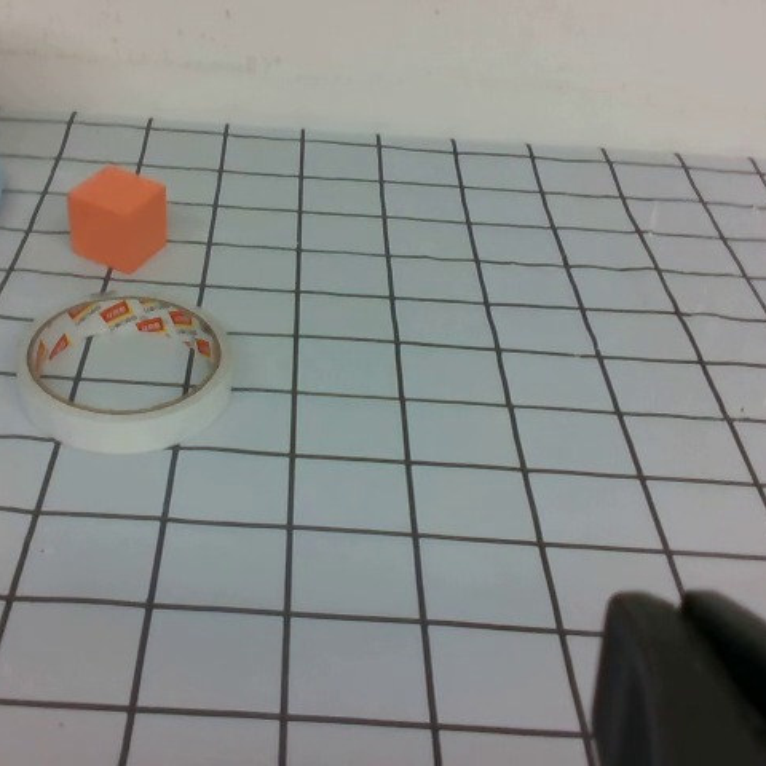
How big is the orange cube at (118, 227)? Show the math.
Actual span ≈ 5.4 cm
Endpoints: (118, 168), (118, 270)
Span in pixels = 270 − 168 = 102 px
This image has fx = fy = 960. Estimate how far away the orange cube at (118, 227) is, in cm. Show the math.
Distance from the camera = focal length × actual span ÷ span in pixels = 960 × 5.4 ÷ 102 = 50.8 cm
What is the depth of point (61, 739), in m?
0.30
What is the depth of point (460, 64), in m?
0.61
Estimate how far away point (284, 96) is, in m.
0.63
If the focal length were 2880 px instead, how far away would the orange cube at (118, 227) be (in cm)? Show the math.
Distance from the camera = focal length × actual span ÷ span in pixels = 2880 × 5.4 ÷ 102 = 152.5 cm
